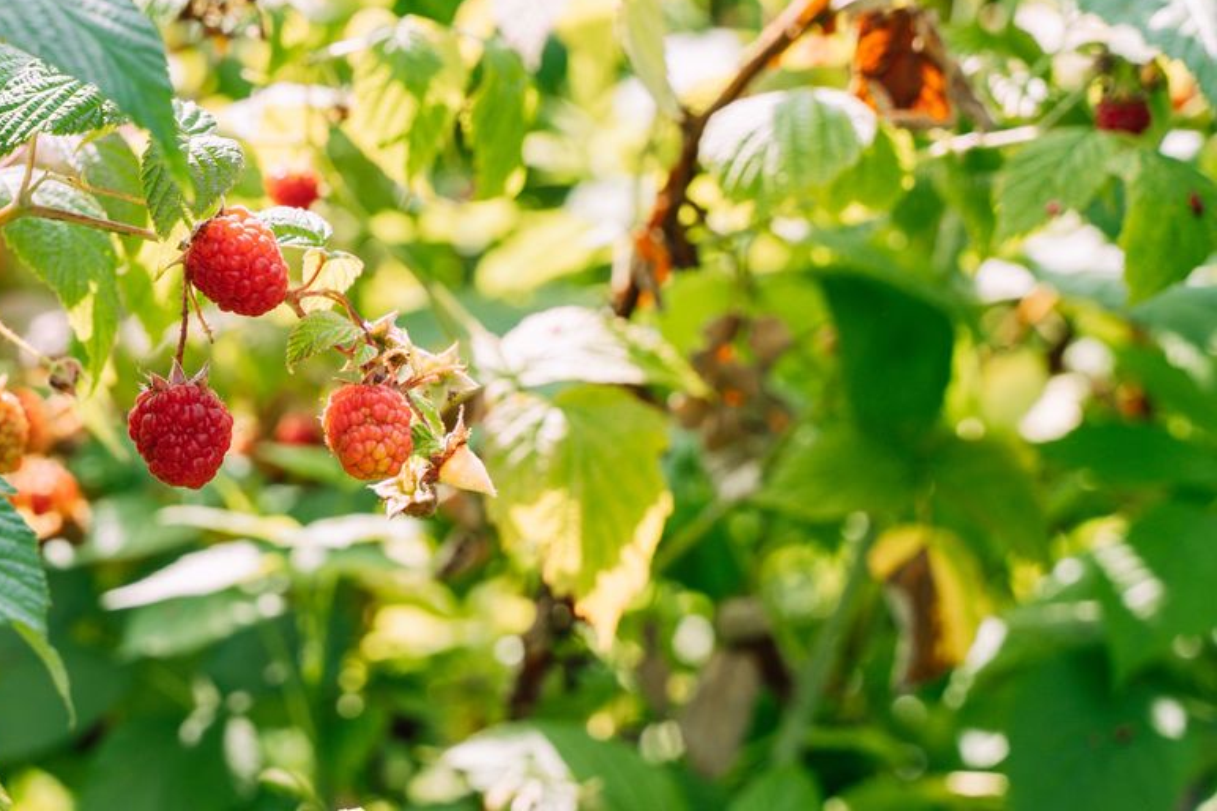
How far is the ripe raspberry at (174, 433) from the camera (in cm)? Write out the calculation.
Edges: (185, 378), (185, 490)
Actual size ≈ 2.1 cm
Size in pixels = 490 - 378 = 112 px
Focal length ≈ 3890 px
Distance from the camera = focal length × actual size / size in pixels = 3890 × 2.1 / 112 = 72.9 cm
